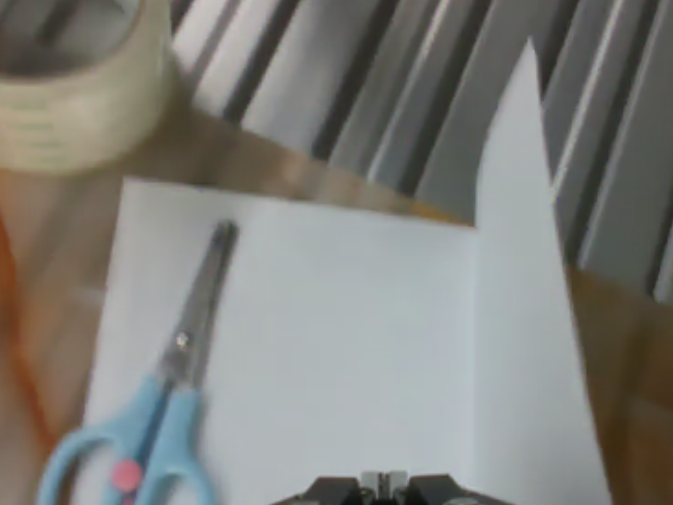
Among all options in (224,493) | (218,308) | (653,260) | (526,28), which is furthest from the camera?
(526,28)

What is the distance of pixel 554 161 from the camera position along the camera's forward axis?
0.375 metres

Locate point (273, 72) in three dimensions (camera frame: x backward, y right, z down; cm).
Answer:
(-36.3, -2.7, -7.8)

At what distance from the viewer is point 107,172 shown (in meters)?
0.337

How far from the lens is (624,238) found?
1.208 feet

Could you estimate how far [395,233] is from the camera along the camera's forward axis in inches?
13.72

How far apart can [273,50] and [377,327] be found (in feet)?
0.424

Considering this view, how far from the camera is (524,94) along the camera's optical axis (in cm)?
37.8

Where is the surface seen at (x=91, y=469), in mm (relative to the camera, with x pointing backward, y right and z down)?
(-304, -86, 77)

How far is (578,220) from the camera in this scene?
36.7 centimetres

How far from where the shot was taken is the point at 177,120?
34.8 cm

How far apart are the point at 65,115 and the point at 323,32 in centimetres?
12.9

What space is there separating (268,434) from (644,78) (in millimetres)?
245

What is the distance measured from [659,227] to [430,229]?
0.361ft

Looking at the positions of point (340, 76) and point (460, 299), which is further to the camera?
point (340, 76)

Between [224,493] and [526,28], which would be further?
[526,28]

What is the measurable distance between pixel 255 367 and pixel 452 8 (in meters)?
0.192

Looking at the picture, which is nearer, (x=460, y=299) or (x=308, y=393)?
(x=308, y=393)

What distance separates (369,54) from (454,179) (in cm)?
6.9

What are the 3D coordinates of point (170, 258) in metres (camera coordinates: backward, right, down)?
(-0.330, -0.064, 0.003)

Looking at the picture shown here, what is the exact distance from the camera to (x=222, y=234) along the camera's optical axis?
335 millimetres

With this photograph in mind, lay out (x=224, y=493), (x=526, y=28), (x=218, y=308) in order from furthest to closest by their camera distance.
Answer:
(x=526, y=28) → (x=218, y=308) → (x=224, y=493)

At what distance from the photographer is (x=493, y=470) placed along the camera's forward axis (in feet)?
1.057
